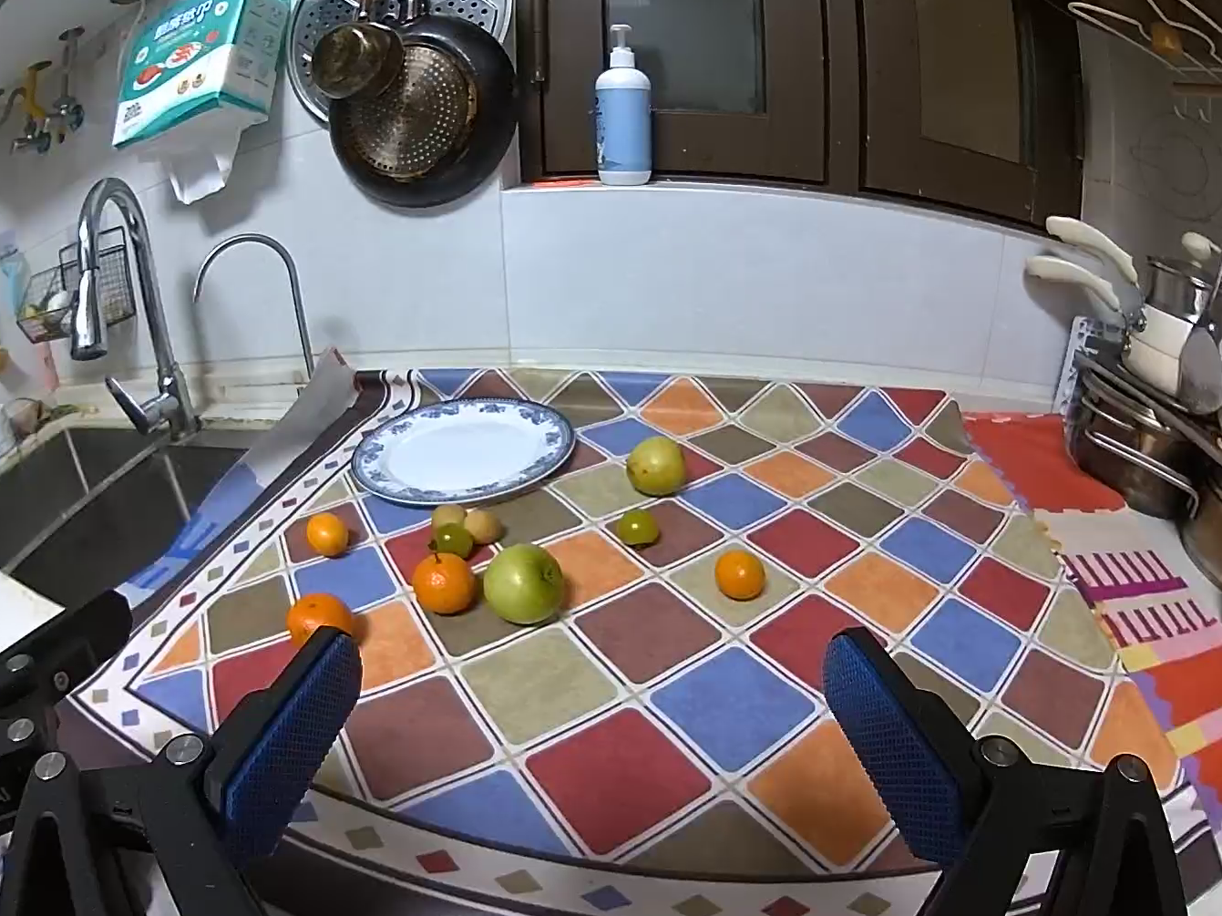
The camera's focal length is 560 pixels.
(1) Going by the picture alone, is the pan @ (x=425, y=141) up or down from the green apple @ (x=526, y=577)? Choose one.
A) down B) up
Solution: B) up
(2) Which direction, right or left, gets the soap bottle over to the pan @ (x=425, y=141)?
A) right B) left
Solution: B) left
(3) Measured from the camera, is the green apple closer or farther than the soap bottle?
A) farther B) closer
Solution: B) closer
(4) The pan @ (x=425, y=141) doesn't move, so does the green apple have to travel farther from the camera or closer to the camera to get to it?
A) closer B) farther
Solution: B) farther
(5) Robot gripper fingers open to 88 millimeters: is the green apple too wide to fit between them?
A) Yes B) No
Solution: B) No
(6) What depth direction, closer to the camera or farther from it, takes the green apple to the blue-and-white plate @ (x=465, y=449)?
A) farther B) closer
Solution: A) farther
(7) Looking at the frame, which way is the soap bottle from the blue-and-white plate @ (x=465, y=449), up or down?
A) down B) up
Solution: B) up
